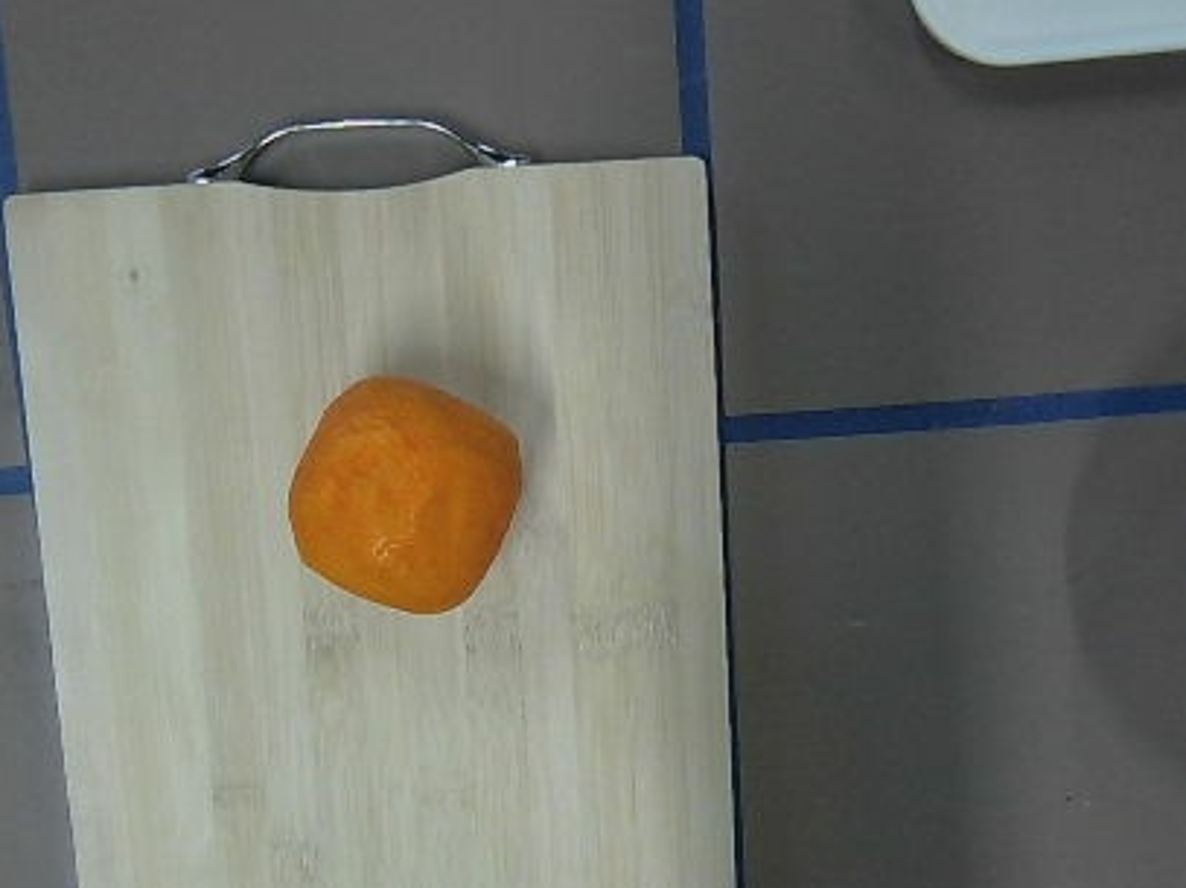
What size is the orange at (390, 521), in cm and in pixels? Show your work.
True size ≈ 6.9 cm
Edges: (355, 591), (453, 396)
Apparent size = √((453 − 355)² + (591 − 396)²) = 218 px
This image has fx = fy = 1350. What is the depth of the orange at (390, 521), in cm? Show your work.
Distance from the camera = focal length × true size ÷ apparent size = 1350 × 6.9 ÷ 218 = 42.7 cm
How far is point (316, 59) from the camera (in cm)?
46.2
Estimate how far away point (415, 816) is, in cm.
49.4
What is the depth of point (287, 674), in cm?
48.6
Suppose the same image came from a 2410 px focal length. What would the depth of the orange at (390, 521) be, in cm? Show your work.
Distance from the camera = focal length × true size ÷ apparent size = 2410 × 6.9 ÷ 218 = 76.3 cm
